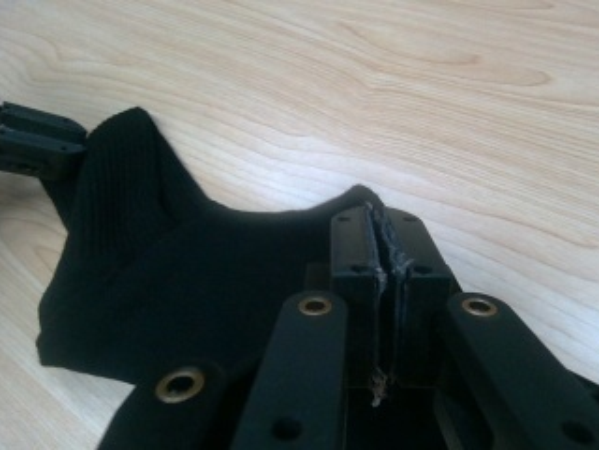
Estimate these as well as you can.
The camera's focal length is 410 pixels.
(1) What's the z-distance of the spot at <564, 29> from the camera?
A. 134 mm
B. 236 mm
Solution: B. 236 mm
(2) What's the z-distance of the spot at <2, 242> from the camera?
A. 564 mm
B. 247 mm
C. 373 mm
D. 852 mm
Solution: B. 247 mm
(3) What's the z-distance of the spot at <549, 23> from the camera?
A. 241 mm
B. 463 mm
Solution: A. 241 mm
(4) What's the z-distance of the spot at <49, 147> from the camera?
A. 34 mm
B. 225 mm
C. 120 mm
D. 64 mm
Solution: B. 225 mm
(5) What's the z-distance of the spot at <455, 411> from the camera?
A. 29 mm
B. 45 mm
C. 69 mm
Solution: C. 69 mm
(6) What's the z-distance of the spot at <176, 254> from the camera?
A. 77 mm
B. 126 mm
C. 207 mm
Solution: C. 207 mm
